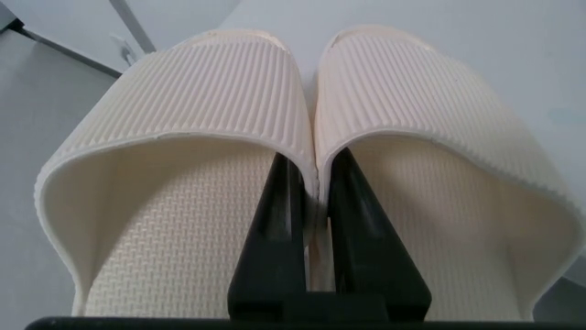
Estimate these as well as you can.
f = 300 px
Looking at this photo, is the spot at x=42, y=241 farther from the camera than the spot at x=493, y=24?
Yes

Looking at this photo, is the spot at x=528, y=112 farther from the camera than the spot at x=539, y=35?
No

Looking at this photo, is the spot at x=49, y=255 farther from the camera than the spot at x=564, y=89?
Yes

